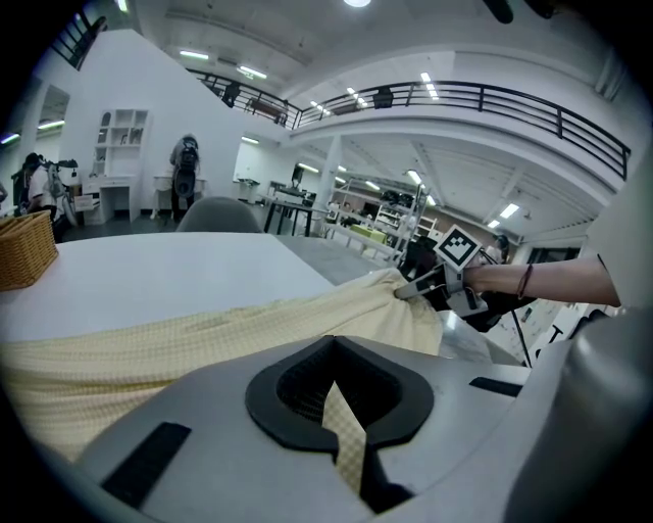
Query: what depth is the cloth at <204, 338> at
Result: 0.4 feet
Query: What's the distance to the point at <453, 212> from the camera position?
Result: 16.4 feet
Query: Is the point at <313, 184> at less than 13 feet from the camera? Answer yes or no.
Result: no
